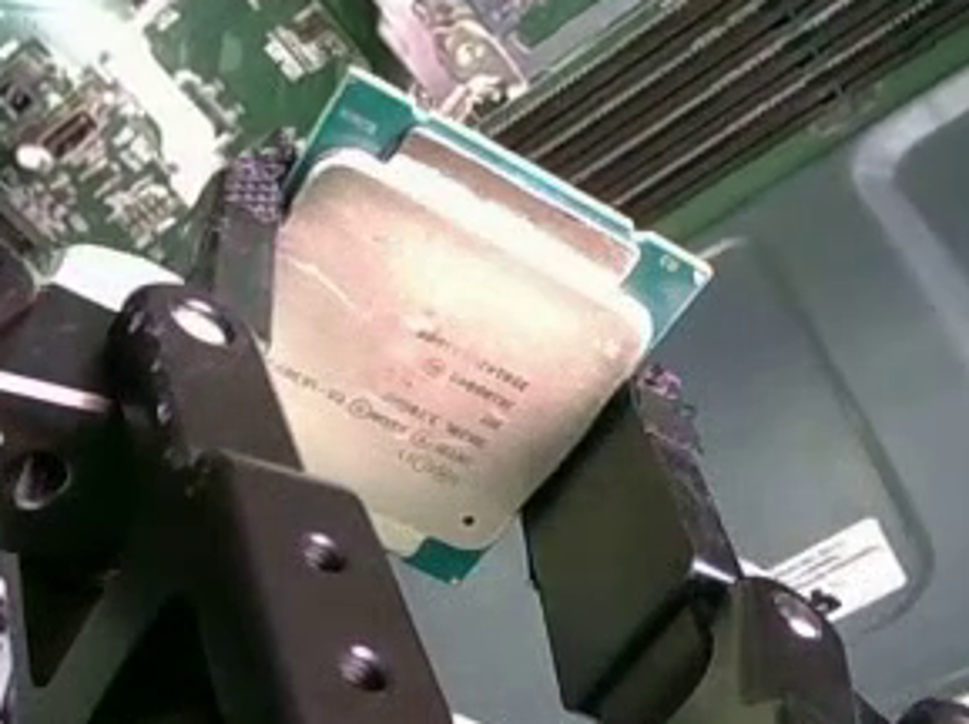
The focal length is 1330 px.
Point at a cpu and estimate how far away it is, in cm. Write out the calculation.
Location: (464, 370)
Edge pixels: (277, 245), (585, 429)
Apparent size = √((585 − 277)² + (429 − 245)²) = 359 px
Actual size ≈ 4.1 cm
Distance from the camera = focal length × actual size ÷ apparent size = 1330 × 4.1 ÷ 359 = 15.2 cm
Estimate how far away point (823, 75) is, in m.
0.272
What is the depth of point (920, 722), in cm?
11.5
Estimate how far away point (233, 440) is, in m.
0.099
